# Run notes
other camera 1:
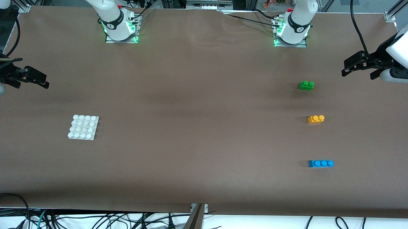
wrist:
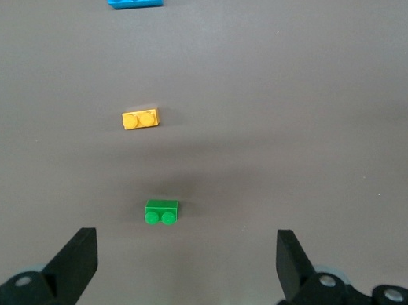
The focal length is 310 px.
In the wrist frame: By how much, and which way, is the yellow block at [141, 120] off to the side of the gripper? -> 0.11 m left
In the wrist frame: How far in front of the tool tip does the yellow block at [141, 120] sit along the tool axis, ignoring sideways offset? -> ~0.40 m
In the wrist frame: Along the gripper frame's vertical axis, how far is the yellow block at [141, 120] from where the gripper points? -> 0.03 m up
